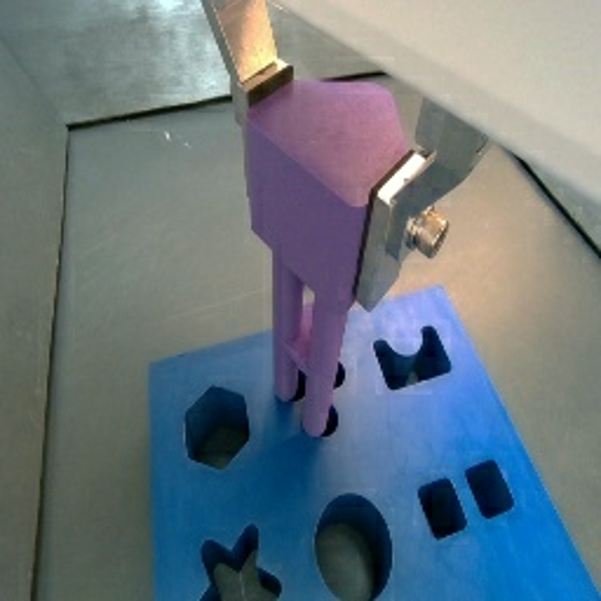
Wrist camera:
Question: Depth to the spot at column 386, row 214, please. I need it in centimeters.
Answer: Approx. 12 centimeters.

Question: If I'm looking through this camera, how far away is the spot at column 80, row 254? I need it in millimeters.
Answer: Approx. 362 millimeters.

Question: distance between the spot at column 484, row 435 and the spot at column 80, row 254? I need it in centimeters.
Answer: Approx. 37 centimeters.

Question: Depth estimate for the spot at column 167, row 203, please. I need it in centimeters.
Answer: Approx. 40 centimeters.

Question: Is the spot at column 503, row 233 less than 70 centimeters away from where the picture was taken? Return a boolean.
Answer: True

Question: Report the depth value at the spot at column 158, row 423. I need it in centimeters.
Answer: Approx. 23 centimeters.

